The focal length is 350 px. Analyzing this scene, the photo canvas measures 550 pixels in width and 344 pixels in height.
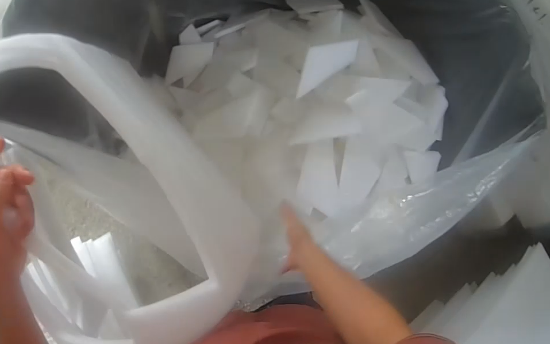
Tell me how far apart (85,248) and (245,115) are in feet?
2.493

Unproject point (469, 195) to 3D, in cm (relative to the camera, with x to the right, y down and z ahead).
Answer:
(37.8, 4.7, 60.5)

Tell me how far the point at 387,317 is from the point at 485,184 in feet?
1.102

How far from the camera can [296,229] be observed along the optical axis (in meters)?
0.614

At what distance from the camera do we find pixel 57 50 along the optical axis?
1.387ft

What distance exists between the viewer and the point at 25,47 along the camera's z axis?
378 millimetres

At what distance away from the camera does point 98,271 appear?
1055 mm

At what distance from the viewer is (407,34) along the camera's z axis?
0.871 m

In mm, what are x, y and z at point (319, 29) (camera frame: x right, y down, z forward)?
(140, -398, 945)

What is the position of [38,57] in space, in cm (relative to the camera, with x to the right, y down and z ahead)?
(-32.0, -15.9, 38.7)

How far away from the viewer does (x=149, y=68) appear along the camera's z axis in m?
1.030

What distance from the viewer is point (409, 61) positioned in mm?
863

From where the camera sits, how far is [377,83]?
84.9 centimetres

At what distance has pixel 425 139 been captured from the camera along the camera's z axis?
2.825 ft

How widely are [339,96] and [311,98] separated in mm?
73
